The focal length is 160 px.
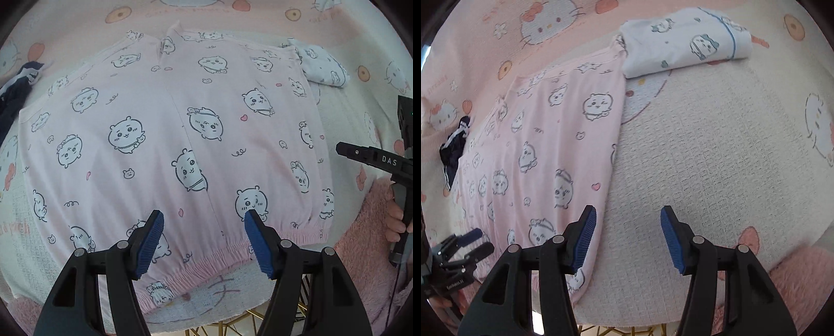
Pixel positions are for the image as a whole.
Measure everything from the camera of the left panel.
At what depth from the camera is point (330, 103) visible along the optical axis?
400 millimetres

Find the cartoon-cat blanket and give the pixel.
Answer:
(336, 33)
